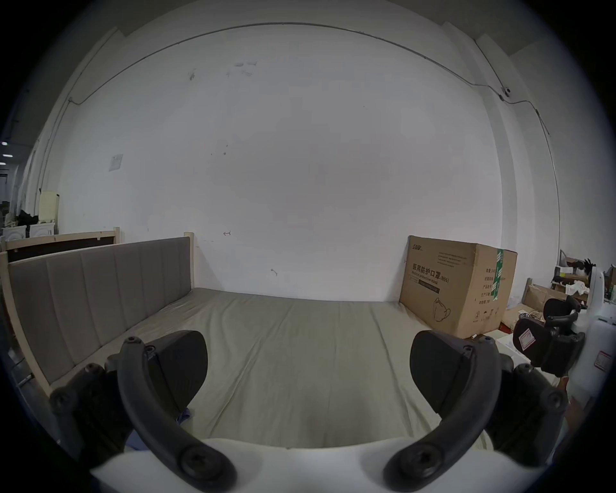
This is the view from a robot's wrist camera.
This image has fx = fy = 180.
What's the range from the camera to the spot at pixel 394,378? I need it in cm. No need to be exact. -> 46cm
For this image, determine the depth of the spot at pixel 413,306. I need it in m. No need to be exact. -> 1.04m
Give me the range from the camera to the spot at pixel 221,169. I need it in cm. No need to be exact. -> 106cm
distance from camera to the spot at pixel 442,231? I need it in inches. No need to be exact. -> 47in
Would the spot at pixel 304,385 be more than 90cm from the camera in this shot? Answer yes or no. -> no
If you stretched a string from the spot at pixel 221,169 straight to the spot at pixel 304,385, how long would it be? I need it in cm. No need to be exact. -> 125cm
